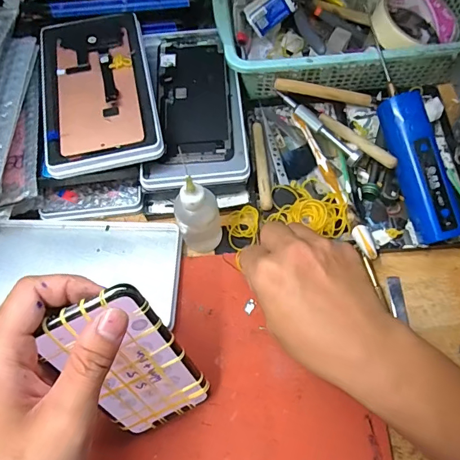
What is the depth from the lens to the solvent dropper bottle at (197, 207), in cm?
34.7
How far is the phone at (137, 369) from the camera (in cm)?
28.2
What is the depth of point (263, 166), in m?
0.41
